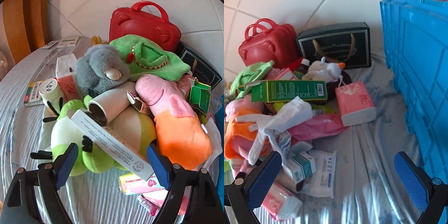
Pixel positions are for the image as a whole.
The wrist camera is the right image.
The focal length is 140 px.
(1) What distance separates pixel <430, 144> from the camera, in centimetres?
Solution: 14.1 cm
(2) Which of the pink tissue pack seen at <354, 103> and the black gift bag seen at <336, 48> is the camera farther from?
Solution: The black gift bag
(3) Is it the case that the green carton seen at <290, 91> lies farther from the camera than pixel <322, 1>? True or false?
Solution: False
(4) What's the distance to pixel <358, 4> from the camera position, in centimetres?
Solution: 48.6 cm
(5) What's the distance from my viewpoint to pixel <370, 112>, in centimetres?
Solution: 32.3 cm
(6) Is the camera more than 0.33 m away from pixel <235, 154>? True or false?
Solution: False
